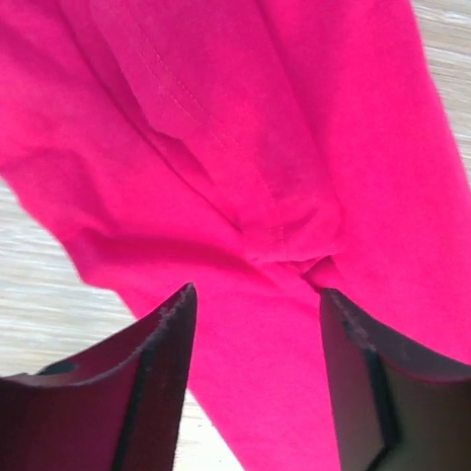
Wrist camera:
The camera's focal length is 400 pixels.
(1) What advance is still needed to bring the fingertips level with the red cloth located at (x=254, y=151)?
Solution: 85 millimeters
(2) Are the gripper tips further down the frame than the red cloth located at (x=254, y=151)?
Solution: yes
